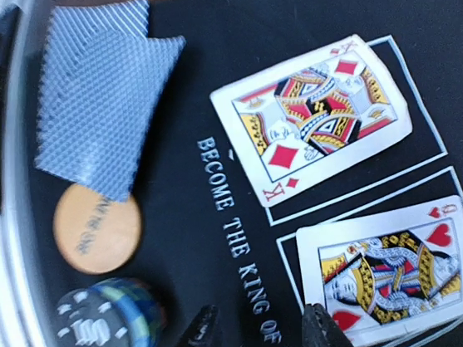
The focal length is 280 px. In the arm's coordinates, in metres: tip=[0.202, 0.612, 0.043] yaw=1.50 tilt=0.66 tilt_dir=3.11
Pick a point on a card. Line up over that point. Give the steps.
Card: pixel (390, 274)
Where the gripper would land: (264, 305)
Error right in the picture ≈ 0.057 m
Error up in the picture ≈ 0.010 m
Picture right, in the arm's axes = (cos(yaw), sin(yaw)) = (cos(1.50), sin(1.50)) = (0.071, 0.997)
Picture up, in the arm's axes = (-sin(yaw), cos(yaw)) = (-0.997, 0.071)
Move = error right · picture right + error up · picture up = 0.057 · (0.071, 0.997) + 0.010 · (-0.997, 0.071) = (-0.006, 0.058) m
Target = tip + move = (0.202, 0.612) + (-0.006, 0.058) = (0.196, 0.670) m
Distance to move = √((-0.006)² + 0.058²) = 0.058 m
Lined up before moving (within 0.02 m)? 0.058 ≥ 0.02, so no
